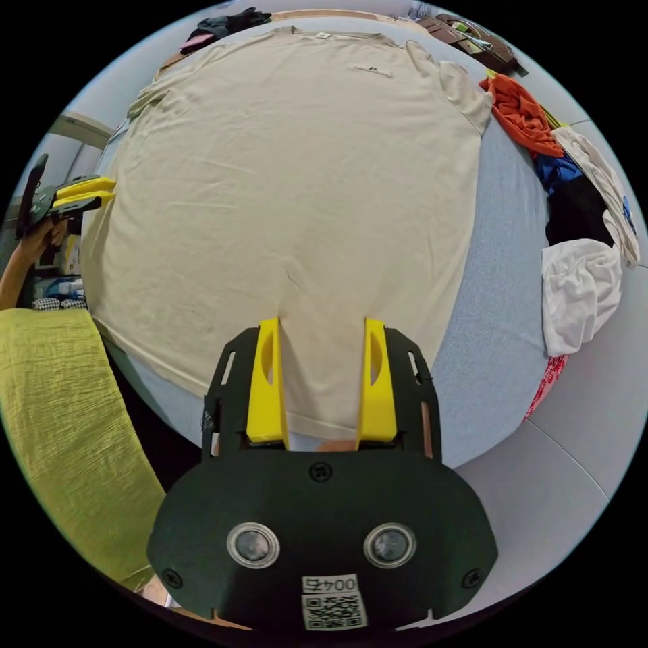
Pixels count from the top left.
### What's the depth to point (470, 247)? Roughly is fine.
20 cm

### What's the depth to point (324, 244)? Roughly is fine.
20 cm

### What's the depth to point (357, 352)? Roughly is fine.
22 cm

